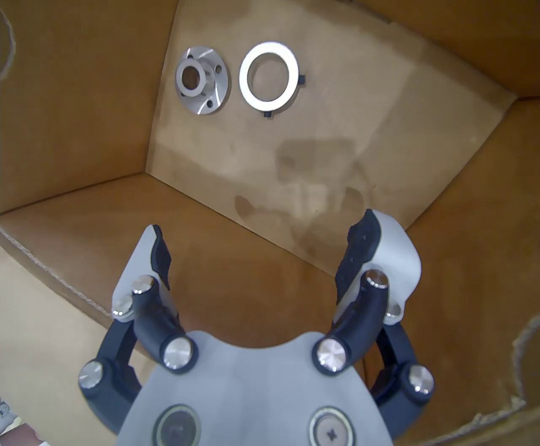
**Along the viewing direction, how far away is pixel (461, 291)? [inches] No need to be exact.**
4 inches

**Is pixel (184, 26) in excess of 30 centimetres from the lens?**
nope

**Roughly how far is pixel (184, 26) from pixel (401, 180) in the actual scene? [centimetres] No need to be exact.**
24 centimetres

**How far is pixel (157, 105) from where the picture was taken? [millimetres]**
213 millimetres

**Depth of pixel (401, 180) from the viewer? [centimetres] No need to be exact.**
17 centimetres

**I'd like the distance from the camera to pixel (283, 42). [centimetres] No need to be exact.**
16 centimetres

